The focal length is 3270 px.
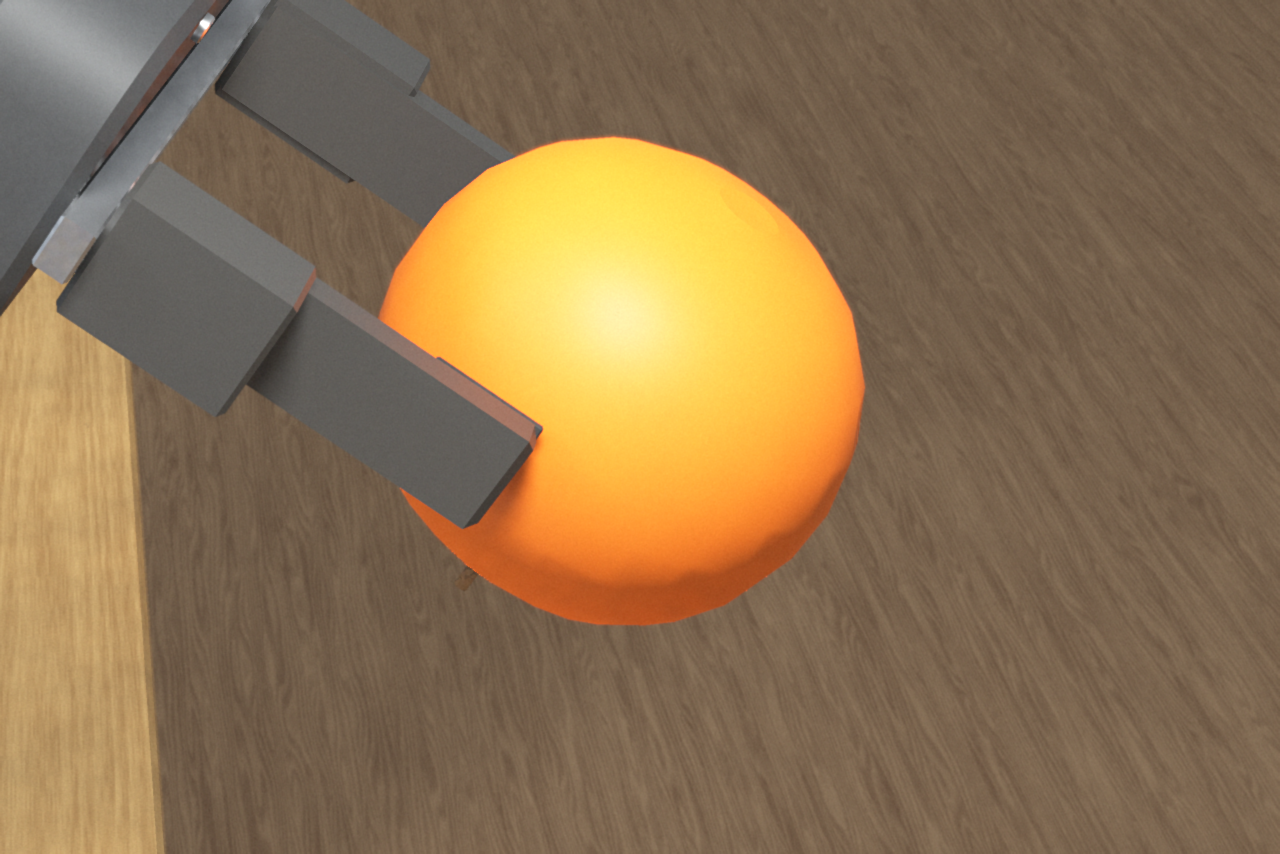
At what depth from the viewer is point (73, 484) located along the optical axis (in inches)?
44.73

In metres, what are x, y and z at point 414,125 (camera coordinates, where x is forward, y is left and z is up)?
(0.573, 0.040, 0.053)

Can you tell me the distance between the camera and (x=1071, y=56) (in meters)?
4.150

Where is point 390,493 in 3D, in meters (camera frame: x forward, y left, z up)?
(3.117, 0.238, -0.063)

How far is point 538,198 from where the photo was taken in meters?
0.516

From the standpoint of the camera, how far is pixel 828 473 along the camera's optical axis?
525 mm

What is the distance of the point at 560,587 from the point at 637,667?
230.4cm

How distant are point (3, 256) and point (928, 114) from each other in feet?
11.629

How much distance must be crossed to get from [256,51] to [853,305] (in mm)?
2927

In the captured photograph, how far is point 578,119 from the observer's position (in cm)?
398.8

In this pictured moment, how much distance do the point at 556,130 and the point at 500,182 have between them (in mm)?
3446

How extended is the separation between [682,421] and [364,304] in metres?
3.024

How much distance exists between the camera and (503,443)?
49.5 cm

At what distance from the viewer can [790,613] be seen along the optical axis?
9.501 feet

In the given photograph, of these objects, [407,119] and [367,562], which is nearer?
[407,119]

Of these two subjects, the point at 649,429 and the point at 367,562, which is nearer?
the point at 649,429

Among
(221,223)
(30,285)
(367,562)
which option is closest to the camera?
(221,223)

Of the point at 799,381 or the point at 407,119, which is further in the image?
the point at 407,119

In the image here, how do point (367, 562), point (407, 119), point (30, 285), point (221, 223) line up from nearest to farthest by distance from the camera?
point (221, 223)
point (407, 119)
point (30, 285)
point (367, 562)

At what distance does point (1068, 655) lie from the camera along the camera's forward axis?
2.821 meters

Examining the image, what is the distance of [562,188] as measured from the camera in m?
0.517

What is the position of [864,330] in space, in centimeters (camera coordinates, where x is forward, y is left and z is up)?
(342.5, -23.5, 10.1)
